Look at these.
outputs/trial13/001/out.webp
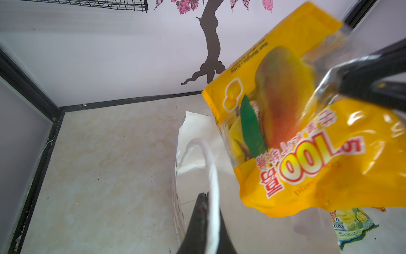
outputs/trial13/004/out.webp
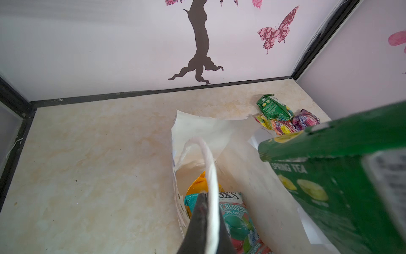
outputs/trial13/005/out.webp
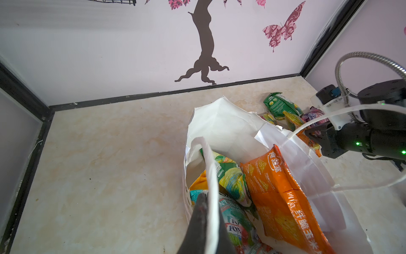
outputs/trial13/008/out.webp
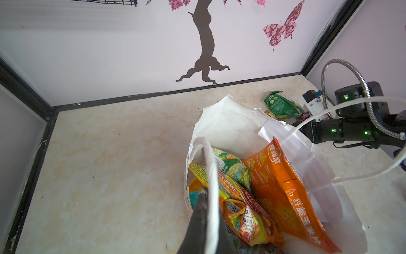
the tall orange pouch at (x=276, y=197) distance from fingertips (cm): 17.2
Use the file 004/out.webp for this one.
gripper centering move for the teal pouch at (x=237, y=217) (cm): right: 5.7 / down: 16.1
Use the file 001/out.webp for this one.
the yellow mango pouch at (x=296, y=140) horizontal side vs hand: right
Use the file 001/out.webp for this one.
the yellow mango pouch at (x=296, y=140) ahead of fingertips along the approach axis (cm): 3.5
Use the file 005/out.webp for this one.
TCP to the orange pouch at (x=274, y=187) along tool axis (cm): 8.4
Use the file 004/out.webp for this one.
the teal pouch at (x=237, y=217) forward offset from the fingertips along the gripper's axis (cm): 8.6
